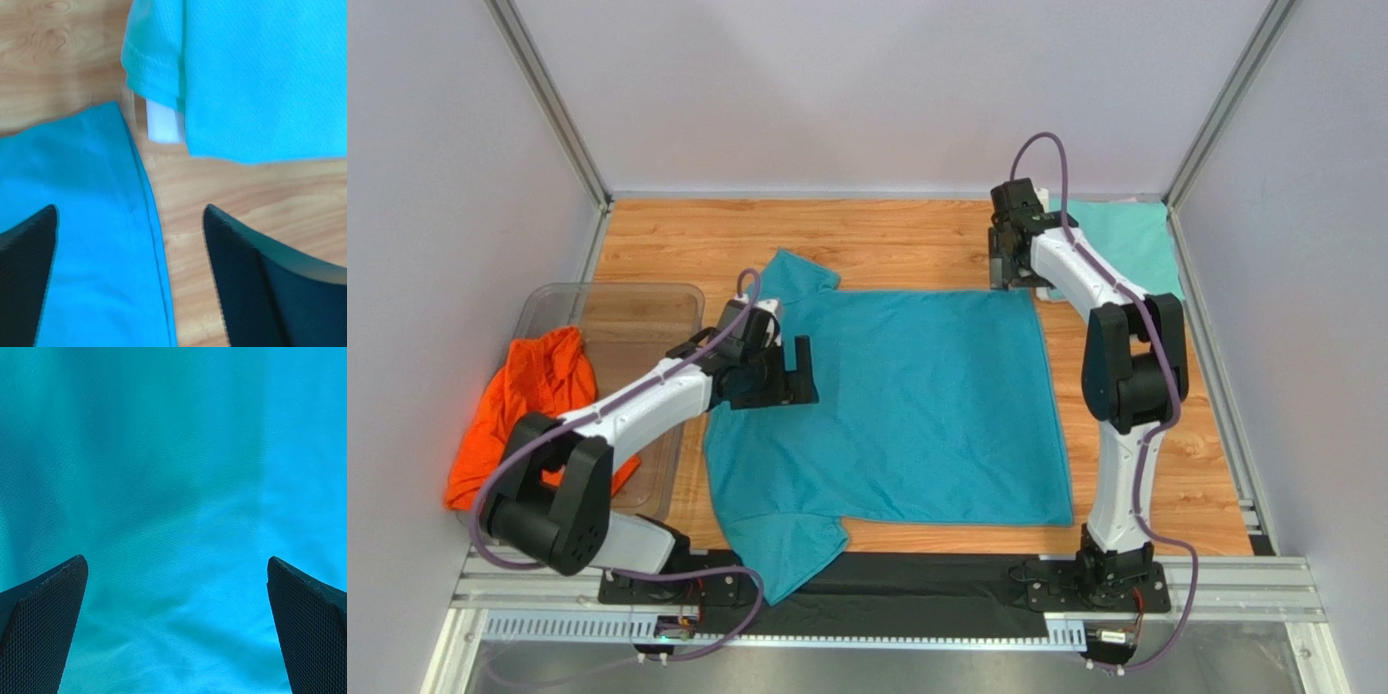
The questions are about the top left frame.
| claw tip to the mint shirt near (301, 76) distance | 10.6 centimeters. |
